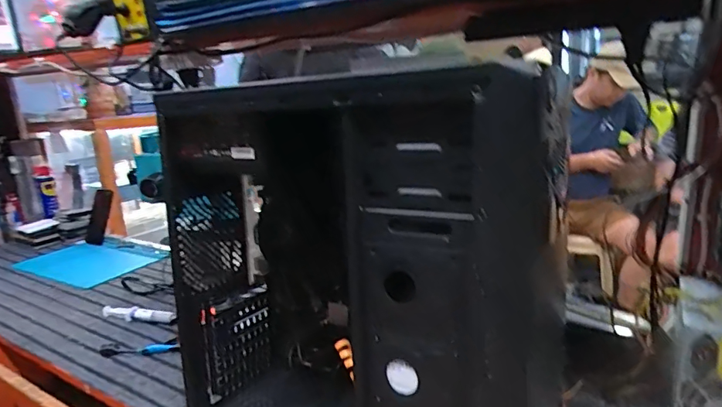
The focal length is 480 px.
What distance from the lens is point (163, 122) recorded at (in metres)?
0.537

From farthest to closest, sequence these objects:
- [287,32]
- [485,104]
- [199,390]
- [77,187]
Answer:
[77,187]
[287,32]
[199,390]
[485,104]

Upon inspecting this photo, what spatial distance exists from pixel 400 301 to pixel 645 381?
391 mm

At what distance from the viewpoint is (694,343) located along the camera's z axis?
0.517 m

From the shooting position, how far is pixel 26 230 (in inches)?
62.40

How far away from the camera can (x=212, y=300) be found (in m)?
0.605

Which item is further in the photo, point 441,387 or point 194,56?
point 194,56

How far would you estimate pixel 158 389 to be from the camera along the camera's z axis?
28.14 inches

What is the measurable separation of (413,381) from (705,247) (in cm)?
46.0

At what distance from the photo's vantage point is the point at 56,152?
5.559 ft

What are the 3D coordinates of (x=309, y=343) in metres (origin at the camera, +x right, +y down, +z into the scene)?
(-0.072, 0.197, 0.669)

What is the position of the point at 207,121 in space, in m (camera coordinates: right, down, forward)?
(-0.159, -0.084, 0.494)

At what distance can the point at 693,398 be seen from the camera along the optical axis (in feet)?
1.723

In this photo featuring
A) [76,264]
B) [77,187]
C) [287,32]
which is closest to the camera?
[287,32]

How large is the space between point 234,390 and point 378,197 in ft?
1.352

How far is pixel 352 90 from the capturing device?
15.68 inches

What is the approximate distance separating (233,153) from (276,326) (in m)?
0.348

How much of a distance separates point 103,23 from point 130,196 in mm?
756

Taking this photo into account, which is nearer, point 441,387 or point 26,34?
point 441,387

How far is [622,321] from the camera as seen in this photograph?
0.634m

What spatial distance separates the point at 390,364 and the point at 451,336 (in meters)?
0.071

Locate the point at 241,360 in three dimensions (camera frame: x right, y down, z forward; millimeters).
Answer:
(-167, 219, 669)

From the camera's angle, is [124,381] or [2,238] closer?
[124,381]
